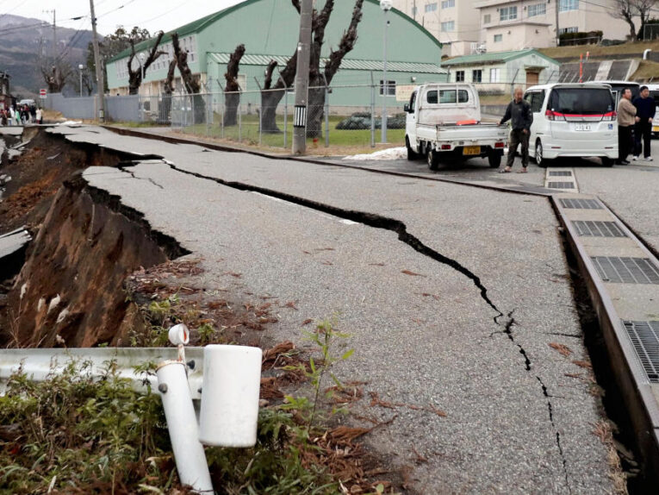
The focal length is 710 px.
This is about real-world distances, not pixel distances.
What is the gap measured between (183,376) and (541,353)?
2387 mm

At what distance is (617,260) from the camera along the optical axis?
6.67 meters

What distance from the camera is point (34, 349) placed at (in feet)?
12.4

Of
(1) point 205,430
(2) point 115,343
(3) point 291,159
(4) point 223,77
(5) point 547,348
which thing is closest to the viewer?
(1) point 205,430

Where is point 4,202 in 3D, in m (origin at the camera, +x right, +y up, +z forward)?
(-9.90, 1.38, 21.86)

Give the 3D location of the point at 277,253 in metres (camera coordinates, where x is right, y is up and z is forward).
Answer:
(-0.53, -0.06, 7.25)

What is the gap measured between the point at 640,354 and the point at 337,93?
4798 cm

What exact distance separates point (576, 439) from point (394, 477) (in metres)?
0.91

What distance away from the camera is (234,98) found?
30.0 metres

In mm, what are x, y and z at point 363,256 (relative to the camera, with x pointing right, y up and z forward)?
(346, -91, 7119)

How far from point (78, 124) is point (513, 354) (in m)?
45.3

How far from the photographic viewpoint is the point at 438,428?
334 centimetres

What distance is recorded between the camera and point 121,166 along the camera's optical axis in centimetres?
1672

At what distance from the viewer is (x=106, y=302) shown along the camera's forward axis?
8.30 m

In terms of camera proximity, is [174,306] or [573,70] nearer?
[174,306]

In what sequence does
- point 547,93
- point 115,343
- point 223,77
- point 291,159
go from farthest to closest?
point 223,77, point 291,159, point 547,93, point 115,343

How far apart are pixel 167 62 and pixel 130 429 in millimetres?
60541

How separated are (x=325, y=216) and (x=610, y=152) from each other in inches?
365

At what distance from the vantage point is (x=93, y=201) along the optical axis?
12300 mm

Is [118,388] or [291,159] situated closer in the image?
[118,388]

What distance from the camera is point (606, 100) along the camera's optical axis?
1610cm

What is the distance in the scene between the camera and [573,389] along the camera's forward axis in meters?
3.77

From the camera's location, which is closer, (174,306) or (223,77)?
(174,306)
